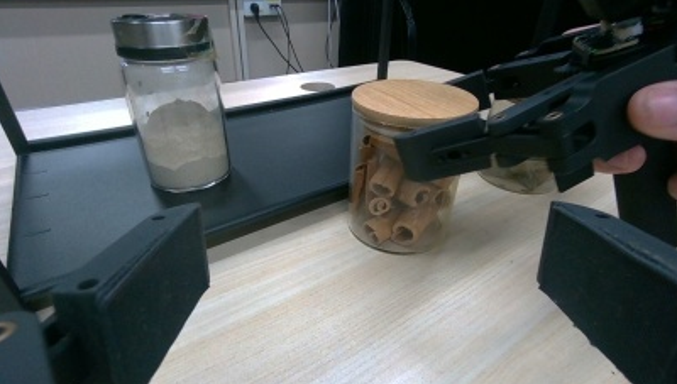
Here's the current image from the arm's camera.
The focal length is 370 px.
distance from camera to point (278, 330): 17 centimetres.
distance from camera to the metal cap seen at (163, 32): 21 centimetres.
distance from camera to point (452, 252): 23 centimetres.
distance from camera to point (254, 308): 18 centimetres.
